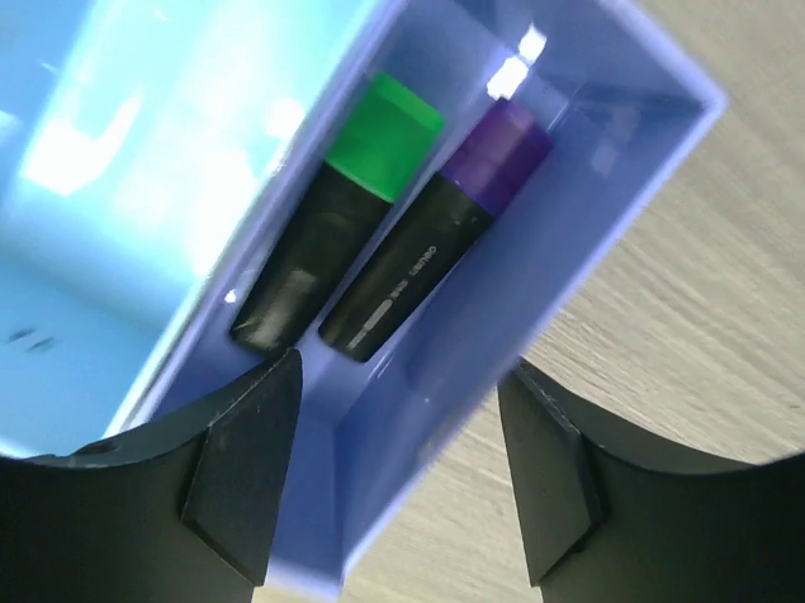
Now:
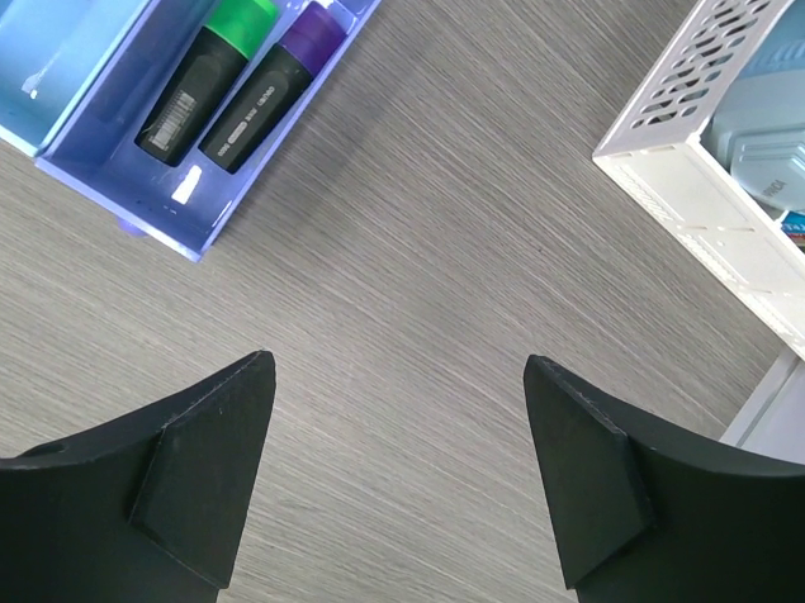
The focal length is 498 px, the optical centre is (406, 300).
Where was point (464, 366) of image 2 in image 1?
hidden
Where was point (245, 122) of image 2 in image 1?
[389, 299]
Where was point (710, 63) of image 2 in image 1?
out of view
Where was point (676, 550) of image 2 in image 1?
on the gripper
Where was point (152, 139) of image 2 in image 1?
[252, 337]
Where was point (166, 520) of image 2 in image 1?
on the gripper
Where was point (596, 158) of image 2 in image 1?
out of view
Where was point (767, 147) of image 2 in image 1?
out of view
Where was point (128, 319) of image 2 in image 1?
hidden
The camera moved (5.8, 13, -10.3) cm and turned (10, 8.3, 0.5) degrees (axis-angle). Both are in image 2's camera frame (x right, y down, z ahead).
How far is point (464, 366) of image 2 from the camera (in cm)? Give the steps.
In image 1: hidden, so can't triangulate
Depth ~ 35.4 cm
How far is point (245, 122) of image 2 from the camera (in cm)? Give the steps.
In image 1: (389, 299)
Lens distortion: small
Corrected for the turn = (389, 299) rotated by (-10, -8.3, -0.5) degrees = (315, 388)
Parallax in y = 388 - 122 = 266 px
Pixels from centre = 388 - 300 = 88 px
Depth = (focal length * move down - pixels from centre * move ahead) / parallax = (498 * 13 - 88 * (-10.3)) / 266 = (6474 - (-906.4)) / 266 = 7380.4 / 266 = 27.7 cm
